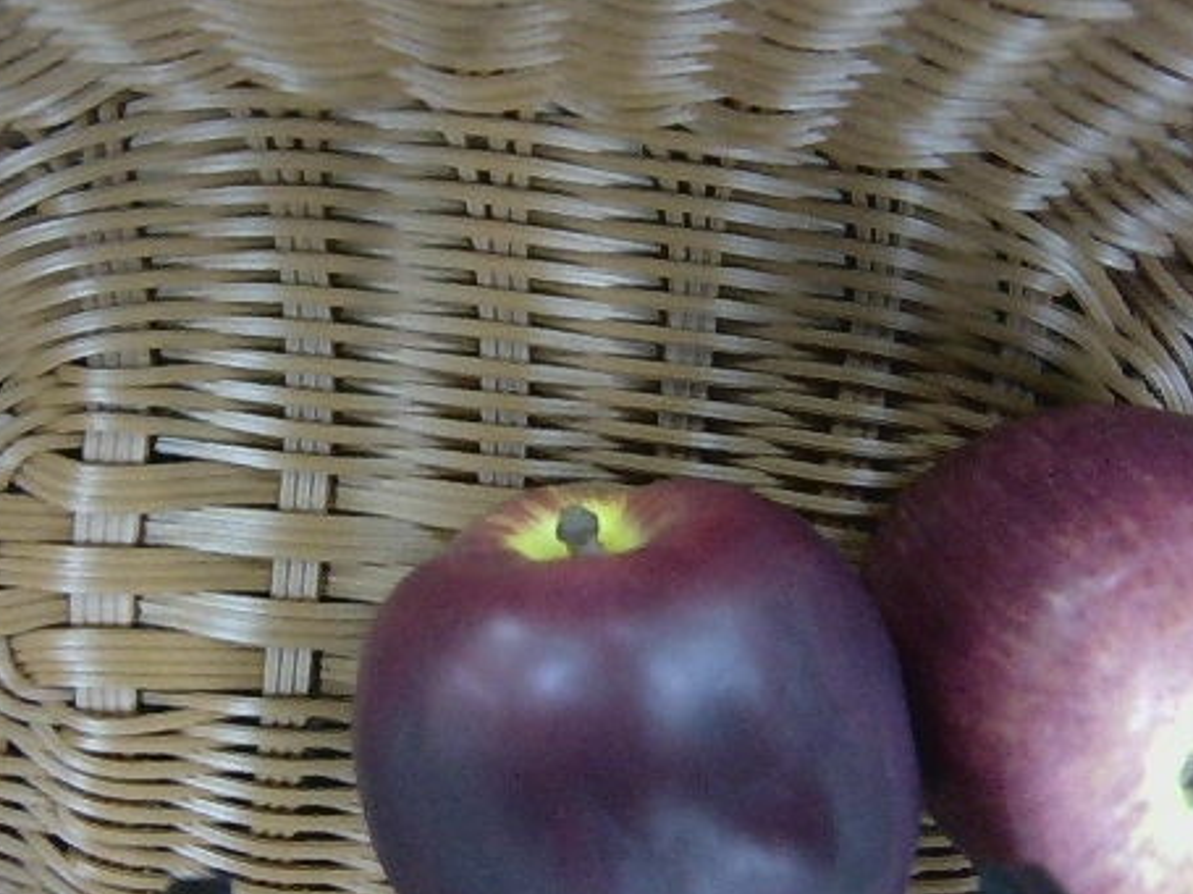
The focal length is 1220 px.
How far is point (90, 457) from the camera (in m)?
0.213
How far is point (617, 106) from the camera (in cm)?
20.0
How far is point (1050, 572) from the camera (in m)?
0.168
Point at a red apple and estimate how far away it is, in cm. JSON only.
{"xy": [641, 766], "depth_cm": 15.3}
